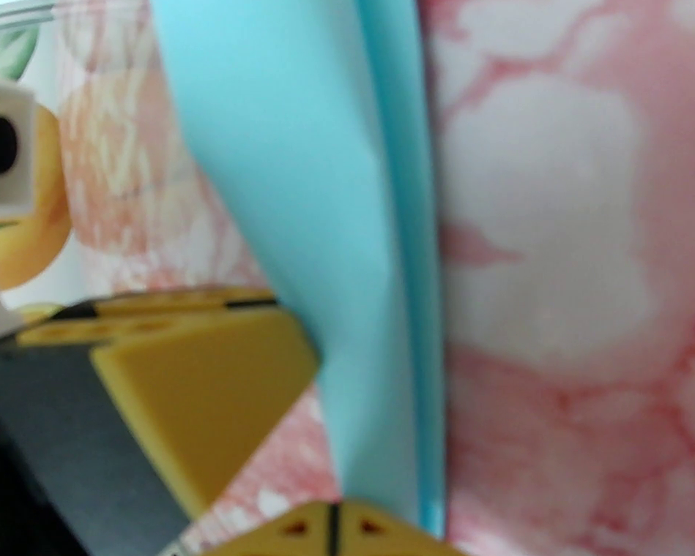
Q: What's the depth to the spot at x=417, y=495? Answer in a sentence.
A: The distance between the camera and the spot at x=417, y=495 comes out to 9.4 centimetres.
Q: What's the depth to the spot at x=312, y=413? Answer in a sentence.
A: The camera is separated from the spot at x=312, y=413 by 13.6 centimetres.
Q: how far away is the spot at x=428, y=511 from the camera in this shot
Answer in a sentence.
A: From the look of it, the spot at x=428, y=511 is 9.6 centimetres from the camera.
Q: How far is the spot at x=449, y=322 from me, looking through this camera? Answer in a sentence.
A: The depth of the spot at x=449, y=322 is 8.6 centimetres.
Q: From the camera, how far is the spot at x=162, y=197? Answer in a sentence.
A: In camera coordinates, the spot at x=162, y=197 has a depth of 20.1 centimetres.
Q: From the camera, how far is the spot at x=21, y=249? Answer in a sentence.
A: Measured from the camera, the spot at x=21, y=249 is 55.7 centimetres away.
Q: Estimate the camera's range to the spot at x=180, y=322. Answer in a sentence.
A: The camera sees the spot at x=180, y=322 at a depth of 8.9 centimetres.
